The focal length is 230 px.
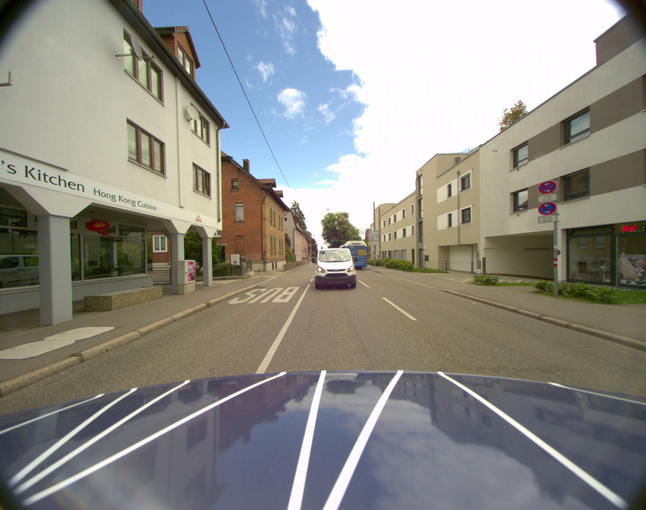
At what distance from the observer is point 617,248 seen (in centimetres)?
1132

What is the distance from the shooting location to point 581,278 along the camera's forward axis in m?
11.5

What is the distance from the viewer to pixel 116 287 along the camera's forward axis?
365 inches

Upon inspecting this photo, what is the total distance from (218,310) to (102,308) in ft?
9.86

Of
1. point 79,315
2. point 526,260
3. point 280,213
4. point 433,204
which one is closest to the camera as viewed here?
point 79,315

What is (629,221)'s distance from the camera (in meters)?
8.87

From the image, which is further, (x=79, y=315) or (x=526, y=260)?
(x=526, y=260)

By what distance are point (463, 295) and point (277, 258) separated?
22116 millimetres

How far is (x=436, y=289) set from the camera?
1090cm

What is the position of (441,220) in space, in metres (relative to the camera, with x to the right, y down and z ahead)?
(12.10, -3.80, 23.50)

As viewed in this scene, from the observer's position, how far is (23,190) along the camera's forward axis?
4.66 meters

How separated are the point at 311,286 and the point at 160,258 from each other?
1934cm

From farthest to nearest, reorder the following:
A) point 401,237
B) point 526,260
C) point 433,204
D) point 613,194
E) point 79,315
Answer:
point 401,237, point 433,204, point 526,260, point 613,194, point 79,315

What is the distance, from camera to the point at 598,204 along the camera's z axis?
988 cm

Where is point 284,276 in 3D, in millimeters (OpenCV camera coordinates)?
(-3458, 1666, 19910)

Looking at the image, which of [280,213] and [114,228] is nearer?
[114,228]

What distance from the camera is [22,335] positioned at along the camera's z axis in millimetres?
5002

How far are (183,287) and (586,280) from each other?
1912 cm

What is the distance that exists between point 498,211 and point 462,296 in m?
10.5

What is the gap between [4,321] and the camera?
19.8 ft

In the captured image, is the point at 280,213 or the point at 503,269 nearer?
the point at 503,269

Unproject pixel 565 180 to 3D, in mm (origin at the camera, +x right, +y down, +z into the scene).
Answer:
(12144, -3888, 11431)

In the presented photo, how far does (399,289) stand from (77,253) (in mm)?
36890
